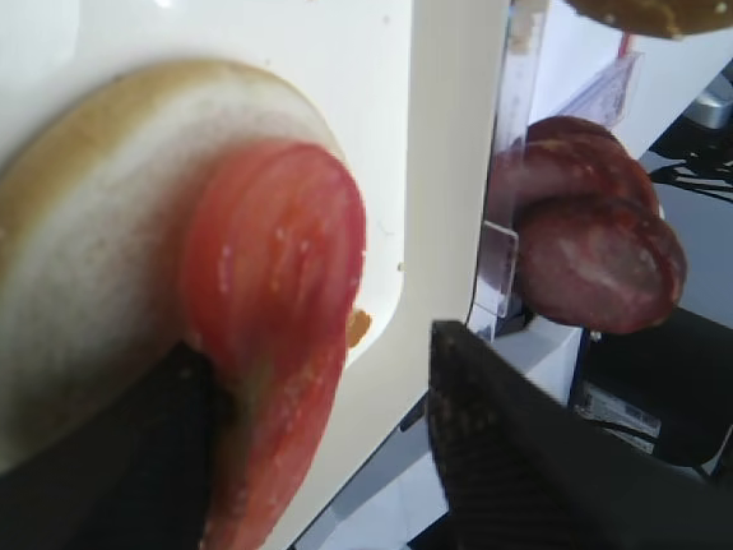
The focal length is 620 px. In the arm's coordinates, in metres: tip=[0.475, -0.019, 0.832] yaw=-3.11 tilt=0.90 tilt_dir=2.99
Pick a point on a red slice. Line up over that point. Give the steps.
Red slice: pixel (275, 237)
Spot straight below the gripper: (322, 361)
Error right in the picture: about -0.008 m
Error up in the picture: about 0.030 m
Picture right, in the arm's axes = (cos(yaw), sin(yaw)) = (cos(-3.11), sin(-3.11)) = (-1.000, -0.032)
Picture up, in the arm's axes = (-sin(yaw), cos(yaw)) = (0.032, -1.000)
Move = error right * picture right + error up * picture up = -0.008 * (-1.000, -0.032) + 0.030 * (0.032, -1.000) = (0.009, -0.030) m
Target = tip + move = (0.475, -0.019) + (0.009, -0.030) = (0.484, -0.049) m
Distance to move = sqrt(0.009^2 + (-0.030)^2) = 0.031 m
Lined up to begin with (within 0.02 m)? 0.031 >= 0.02, so no
